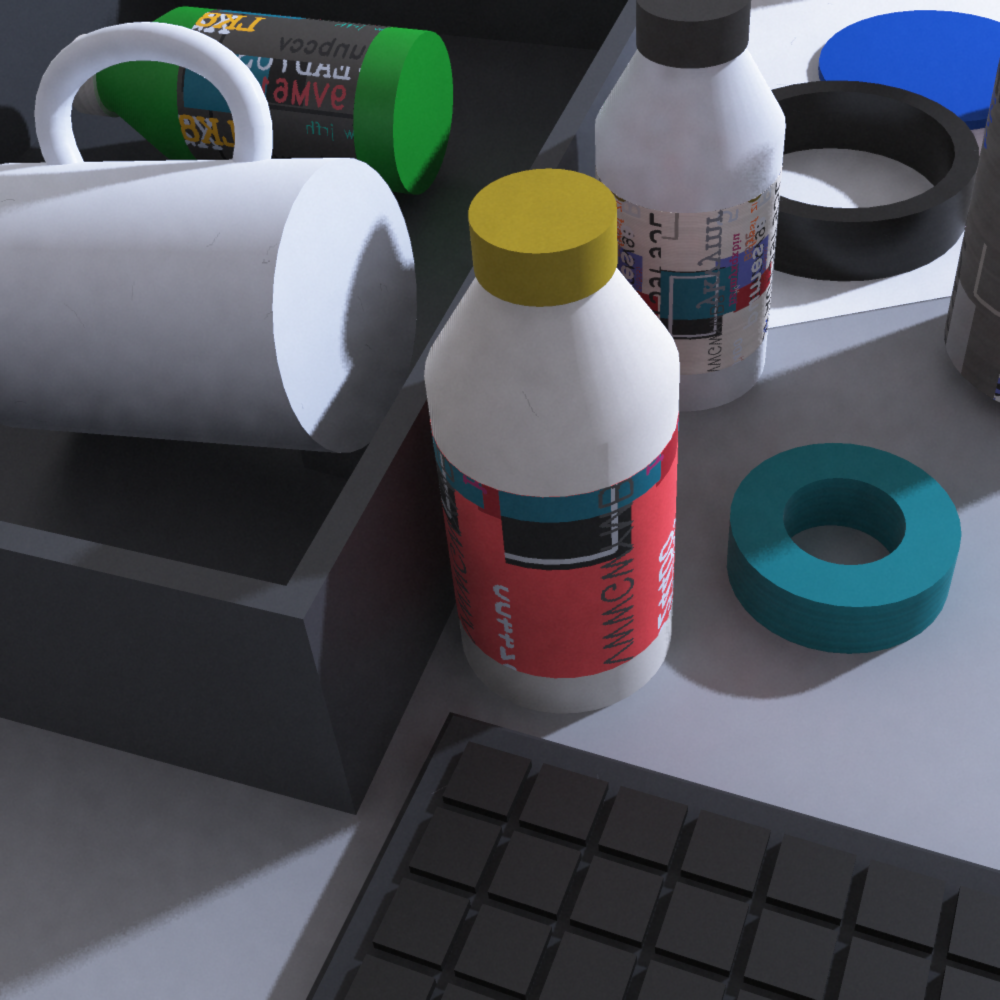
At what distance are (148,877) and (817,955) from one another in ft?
0.510

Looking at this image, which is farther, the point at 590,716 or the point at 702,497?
the point at 702,497

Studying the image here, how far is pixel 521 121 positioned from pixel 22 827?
33.8cm

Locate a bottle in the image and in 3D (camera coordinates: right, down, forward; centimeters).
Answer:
[556,451], at (1.2, -1.0, 28.7)

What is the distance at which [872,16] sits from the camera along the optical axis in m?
0.597

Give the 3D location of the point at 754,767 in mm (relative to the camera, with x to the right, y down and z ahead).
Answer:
(62, 66, 337)

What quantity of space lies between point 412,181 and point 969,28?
0.254 m

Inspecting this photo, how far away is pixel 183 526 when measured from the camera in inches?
15.92

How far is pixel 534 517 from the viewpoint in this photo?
0.301m

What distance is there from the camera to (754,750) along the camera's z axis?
34.1 centimetres

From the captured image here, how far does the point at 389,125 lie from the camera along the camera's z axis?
1.554ft

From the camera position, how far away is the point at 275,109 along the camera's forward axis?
1.592ft

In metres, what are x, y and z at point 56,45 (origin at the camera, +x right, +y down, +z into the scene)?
(-0.183, -0.187, 0.567)

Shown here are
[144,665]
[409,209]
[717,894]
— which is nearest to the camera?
[717,894]

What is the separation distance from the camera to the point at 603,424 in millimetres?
286

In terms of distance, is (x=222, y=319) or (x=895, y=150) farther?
(x=895, y=150)

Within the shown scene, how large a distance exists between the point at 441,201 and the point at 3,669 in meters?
0.252

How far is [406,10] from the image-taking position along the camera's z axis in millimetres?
604
